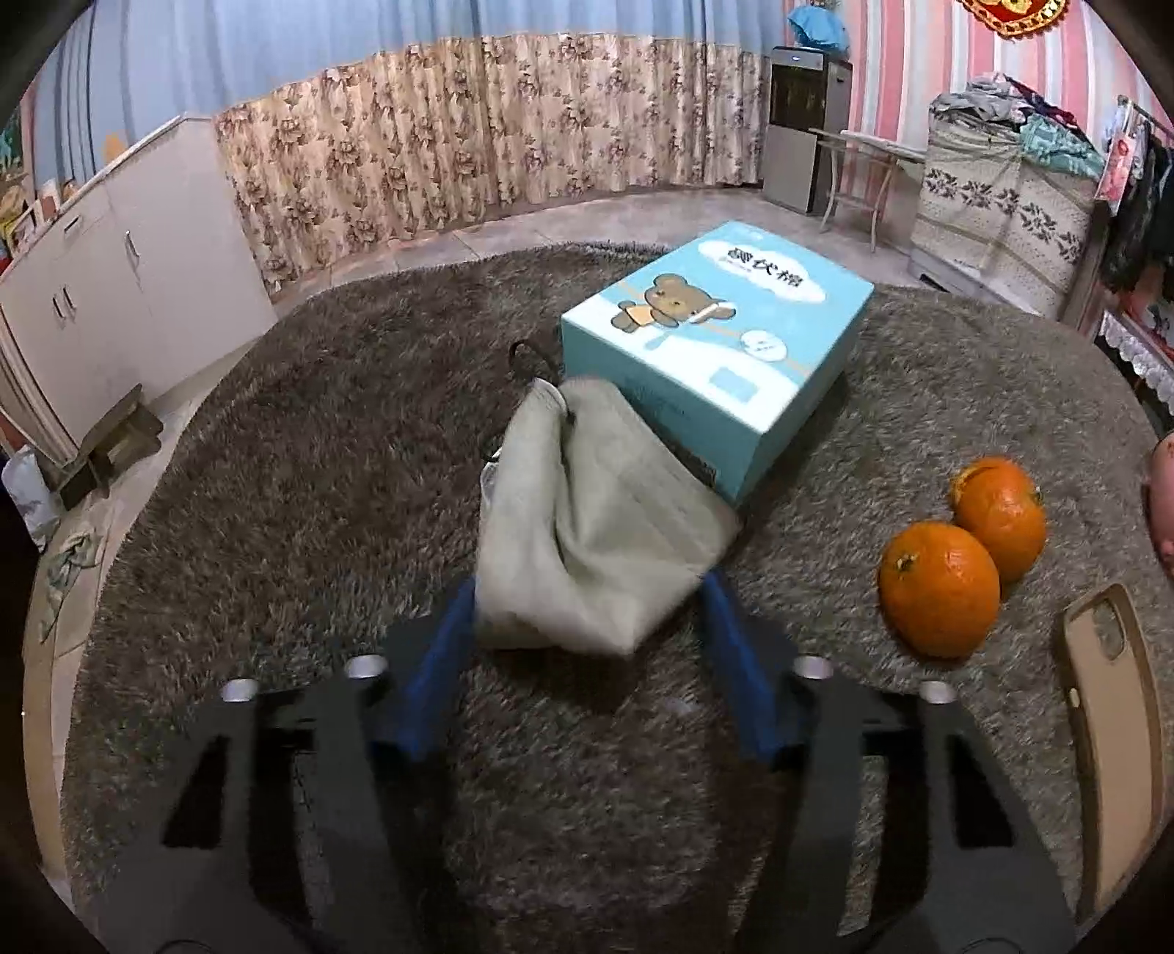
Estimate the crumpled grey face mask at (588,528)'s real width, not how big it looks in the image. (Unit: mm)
66

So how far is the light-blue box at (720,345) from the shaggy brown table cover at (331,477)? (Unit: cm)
14.5

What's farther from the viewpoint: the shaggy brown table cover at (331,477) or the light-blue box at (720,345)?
shaggy brown table cover

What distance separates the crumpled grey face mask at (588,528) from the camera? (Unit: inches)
4.2

